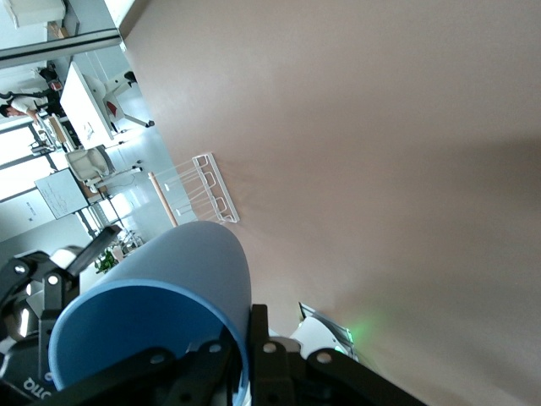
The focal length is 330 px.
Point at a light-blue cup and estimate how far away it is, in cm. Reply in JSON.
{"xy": [164, 304], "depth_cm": 19.2}
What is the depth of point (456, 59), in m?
0.359
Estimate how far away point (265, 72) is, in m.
0.618
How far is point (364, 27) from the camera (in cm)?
42.4
